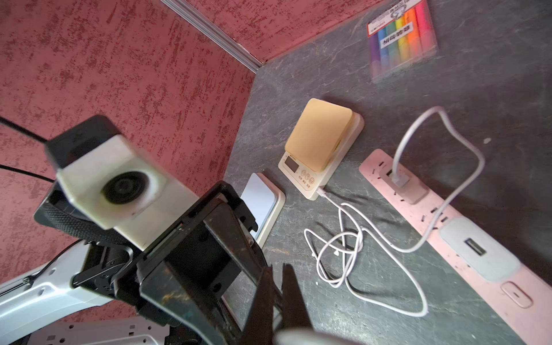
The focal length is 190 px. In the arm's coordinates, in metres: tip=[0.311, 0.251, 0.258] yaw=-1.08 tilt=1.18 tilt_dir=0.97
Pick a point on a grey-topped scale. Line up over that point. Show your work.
Grey-topped scale: pixel (261, 200)
Where the gripper would land: (419, 282)
Gap right in the image ≈ -0.270 m
Gap up in the image ≈ 0.160 m
Image right, in the arm's axes = (cos(yaw), sin(yaw)) = (cos(-1.08), sin(-1.08)) = (0.471, -0.882)
Image up, in the arm's axes = (-sin(yaw), cos(yaw)) = (0.882, 0.471)
Move = gap right · image right + gap up · image up = -0.270 · (0.471, -0.882) + 0.160 · (0.882, 0.471) = (0.014, 0.314) m
Target = tip + move = (0.311, 0.251) + (0.014, 0.314) = (0.325, 0.565) m
Length of the move = √(0.014² + 0.314²) = 0.314 m
Already lined up (within 0.02 m)? 0.314 ≥ 0.02, so no
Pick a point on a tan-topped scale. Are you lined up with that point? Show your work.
Tan-topped scale: pixel (319, 140)
Where the gripper would land: (419, 282)
Gap right in the image ≈ -0.091 m
Gap up in the image ≈ 0.229 m
Image right, in the arm's axes = (cos(yaw), sin(yaw)) = (cos(-1.08), sin(-1.08)) = (0.471, -0.882)
Image up, in the arm's axes = (-sin(yaw), cos(yaw)) = (0.882, 0.471)
Move = gap right · image right + gap up · image up = -0.091 · (0.471, -0.882) + 0.229 · (0.882, 0.471) = (0.159, 0.188) m
Target = tip + move = (0.311, 0.251) + (0.159, 0.188) = (0.470, 0.439) m
Length of the move = √(0.159² + 0.188²) = 0.246 m
Lined up (within 0.02 m)? 0.246 ≥ 0.02, so no
